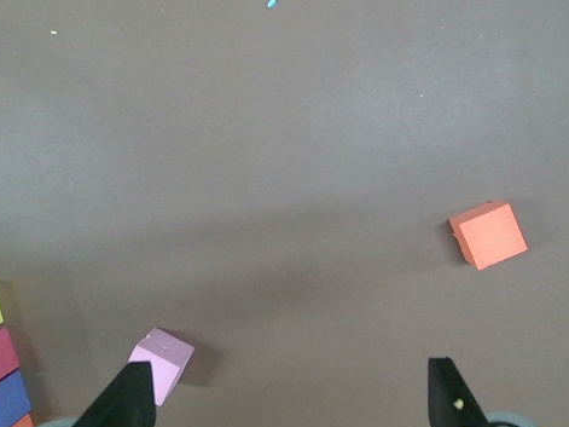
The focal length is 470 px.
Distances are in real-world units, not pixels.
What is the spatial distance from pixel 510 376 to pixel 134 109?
0.605 metres

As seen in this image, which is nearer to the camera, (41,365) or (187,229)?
(187,229)

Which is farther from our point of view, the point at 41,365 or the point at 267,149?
the point at 41,365

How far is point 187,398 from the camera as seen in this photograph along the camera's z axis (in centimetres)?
66.7

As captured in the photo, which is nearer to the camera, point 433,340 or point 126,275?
point 433,340

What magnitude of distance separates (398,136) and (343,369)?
317 millimetres

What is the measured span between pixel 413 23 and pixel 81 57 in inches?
16.96

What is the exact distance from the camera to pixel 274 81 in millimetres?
592

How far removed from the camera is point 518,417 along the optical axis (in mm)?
603

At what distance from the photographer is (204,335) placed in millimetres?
651

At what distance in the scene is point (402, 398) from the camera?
24.54 inches

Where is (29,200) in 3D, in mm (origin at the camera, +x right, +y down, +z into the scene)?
(-344, -19, 660)

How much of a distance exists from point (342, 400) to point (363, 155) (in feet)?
1.086

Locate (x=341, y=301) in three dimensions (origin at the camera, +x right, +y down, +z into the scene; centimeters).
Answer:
(7.5, 11.6, 61.8)

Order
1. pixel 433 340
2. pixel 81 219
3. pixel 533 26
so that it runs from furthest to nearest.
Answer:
pixel 81 219 → pixel 433 340 → pixel 533 26

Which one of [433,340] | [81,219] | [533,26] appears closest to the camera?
[533,26]

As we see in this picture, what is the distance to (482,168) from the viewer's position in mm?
569

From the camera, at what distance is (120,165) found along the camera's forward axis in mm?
635

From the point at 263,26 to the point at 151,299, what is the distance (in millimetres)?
390

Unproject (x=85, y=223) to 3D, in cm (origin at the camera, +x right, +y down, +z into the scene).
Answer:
(-26.8, 1.2, 65.3)

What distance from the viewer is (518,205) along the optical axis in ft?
1.863

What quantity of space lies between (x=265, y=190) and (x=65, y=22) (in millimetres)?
340

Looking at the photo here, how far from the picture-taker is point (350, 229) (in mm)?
603
